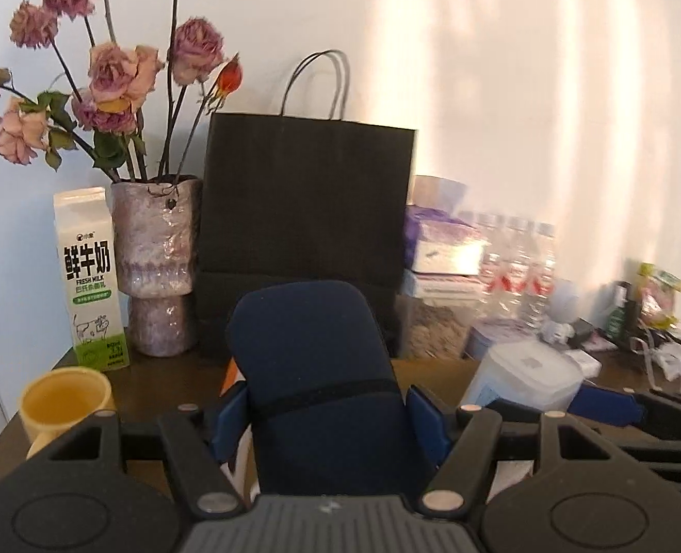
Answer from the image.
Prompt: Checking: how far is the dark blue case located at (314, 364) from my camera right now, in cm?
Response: approximately 14.4cm

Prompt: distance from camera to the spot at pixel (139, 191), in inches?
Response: approximately 16.0in

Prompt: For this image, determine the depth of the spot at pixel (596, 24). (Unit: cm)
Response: approximately 51.9cm

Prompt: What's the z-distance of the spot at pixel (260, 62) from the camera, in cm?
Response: approximately 49.3cm

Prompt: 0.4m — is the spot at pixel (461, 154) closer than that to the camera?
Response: nope

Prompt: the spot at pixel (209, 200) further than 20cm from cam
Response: yep

